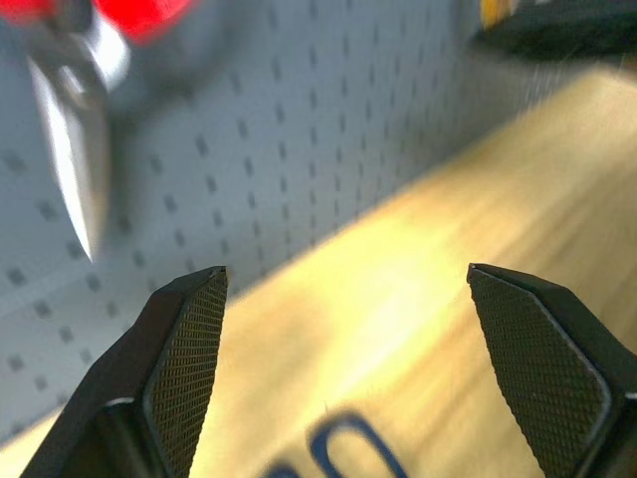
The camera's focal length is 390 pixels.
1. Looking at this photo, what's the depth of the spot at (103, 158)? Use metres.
Depth: 0.16 m.
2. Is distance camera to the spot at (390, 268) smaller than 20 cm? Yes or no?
no
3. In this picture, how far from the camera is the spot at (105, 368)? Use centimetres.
Looks like 6 cm.
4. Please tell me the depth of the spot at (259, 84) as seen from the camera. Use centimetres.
The depth is 20 cm.
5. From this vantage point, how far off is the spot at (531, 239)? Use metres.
It's roughly 0.31 m from the lens.
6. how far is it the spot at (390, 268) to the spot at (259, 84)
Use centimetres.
The distance is about 17 cm.
